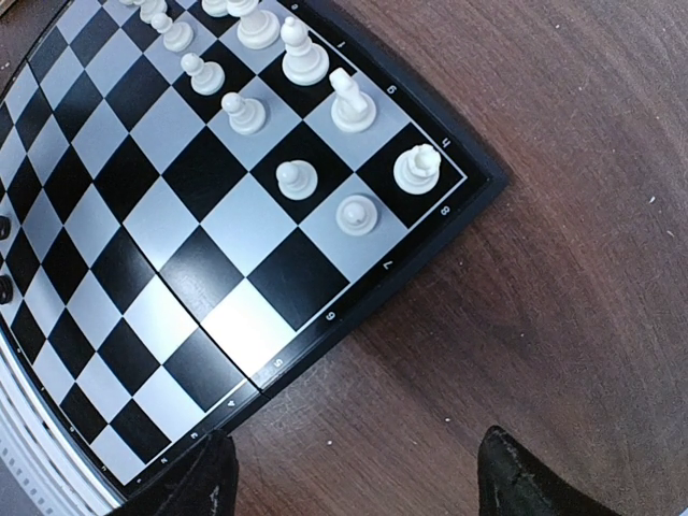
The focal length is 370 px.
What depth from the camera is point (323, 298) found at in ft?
0.49

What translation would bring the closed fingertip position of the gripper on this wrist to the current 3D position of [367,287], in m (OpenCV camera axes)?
(0.005, -0.042, 0.055)

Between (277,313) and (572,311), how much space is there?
0.461 ft

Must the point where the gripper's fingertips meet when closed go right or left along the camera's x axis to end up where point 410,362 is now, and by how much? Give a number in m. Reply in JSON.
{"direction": "right", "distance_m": 0.026}

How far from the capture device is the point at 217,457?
0.264 ft

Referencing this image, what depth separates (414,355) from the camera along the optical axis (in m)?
0.16

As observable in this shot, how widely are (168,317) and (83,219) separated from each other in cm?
7.2

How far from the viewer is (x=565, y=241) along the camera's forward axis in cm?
15.5

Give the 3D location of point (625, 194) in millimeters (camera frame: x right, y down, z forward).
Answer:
(143, -32, 151)

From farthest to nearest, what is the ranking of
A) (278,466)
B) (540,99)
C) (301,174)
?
(278,466), (540,99), (301,174)

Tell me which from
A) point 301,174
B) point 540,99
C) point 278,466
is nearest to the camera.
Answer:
point 301,174

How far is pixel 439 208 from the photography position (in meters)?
0.14

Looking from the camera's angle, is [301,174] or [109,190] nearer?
[301,174]

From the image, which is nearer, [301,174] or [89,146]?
[301,174]

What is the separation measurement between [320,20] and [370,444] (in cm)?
20.4

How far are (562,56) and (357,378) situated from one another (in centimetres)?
19.6

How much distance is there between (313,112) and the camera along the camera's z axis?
0.14m

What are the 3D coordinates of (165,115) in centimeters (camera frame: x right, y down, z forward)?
(-8.7, -6.6, 14.9)

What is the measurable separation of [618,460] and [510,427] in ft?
0.30

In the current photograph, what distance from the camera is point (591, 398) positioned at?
15.8 cm

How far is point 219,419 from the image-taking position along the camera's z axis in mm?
156

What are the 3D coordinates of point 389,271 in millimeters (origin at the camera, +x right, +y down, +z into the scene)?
(16, 6, 146)

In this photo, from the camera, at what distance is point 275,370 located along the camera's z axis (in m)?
0.15

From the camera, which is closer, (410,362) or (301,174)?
(301,174)

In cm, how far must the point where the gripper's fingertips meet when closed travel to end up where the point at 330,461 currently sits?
9.5

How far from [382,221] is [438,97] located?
0.07 m

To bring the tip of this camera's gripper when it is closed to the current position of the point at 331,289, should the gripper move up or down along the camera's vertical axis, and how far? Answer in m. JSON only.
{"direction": "up", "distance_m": 0.041}
